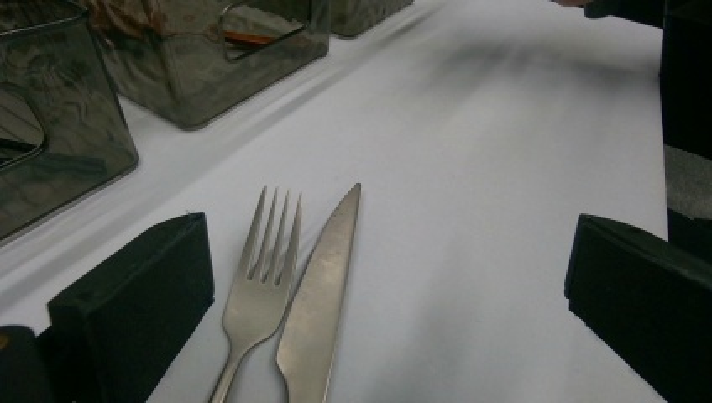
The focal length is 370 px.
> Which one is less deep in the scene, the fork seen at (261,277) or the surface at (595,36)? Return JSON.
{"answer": "fork seen at (261,277)"}
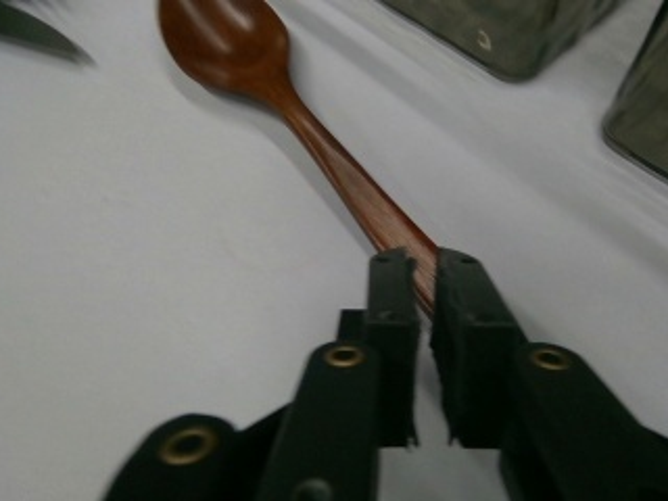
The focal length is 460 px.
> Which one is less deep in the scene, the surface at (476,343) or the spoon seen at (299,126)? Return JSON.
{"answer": "surface at (476,343)"}
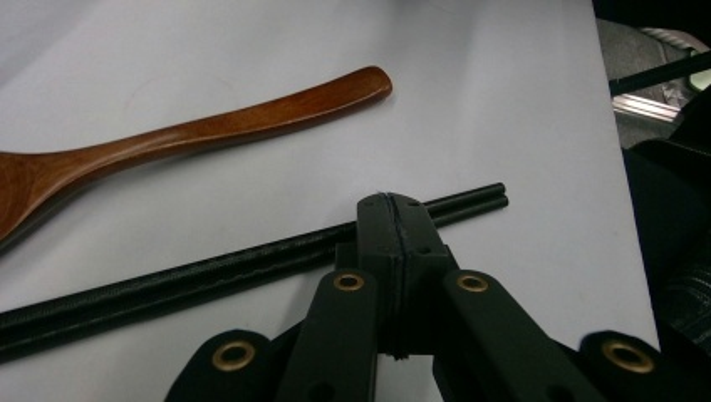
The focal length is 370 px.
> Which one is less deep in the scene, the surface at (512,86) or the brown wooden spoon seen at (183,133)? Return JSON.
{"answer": "brown wooden spoon seen at (183,133)"}
